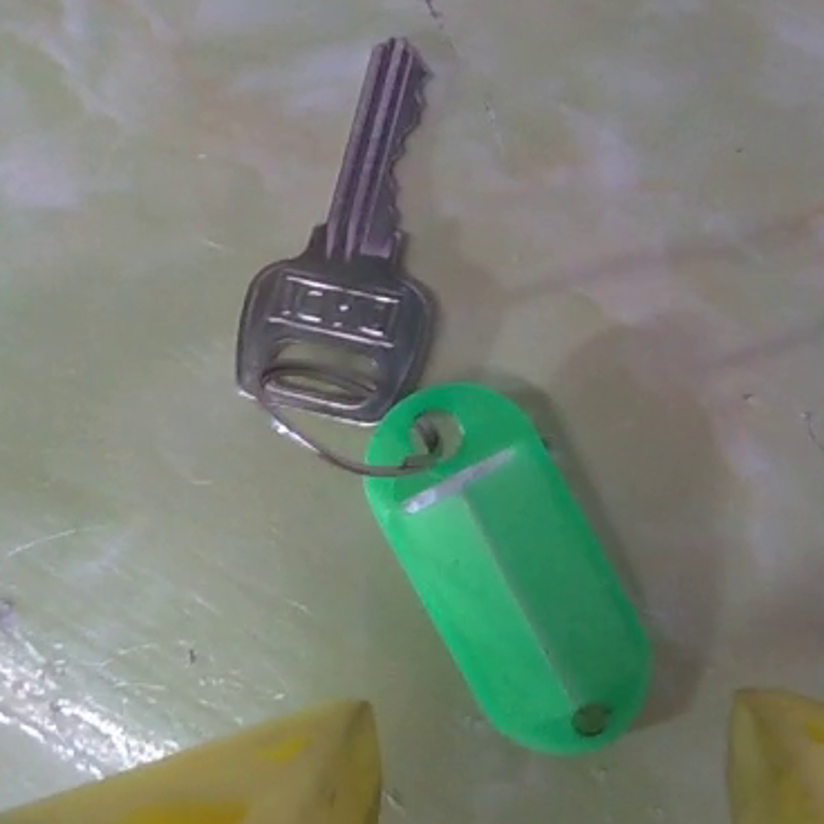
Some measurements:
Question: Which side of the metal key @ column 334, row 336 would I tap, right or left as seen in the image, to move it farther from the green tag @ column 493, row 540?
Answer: right

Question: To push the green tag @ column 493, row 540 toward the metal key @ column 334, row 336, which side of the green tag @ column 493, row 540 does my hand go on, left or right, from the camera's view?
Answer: right

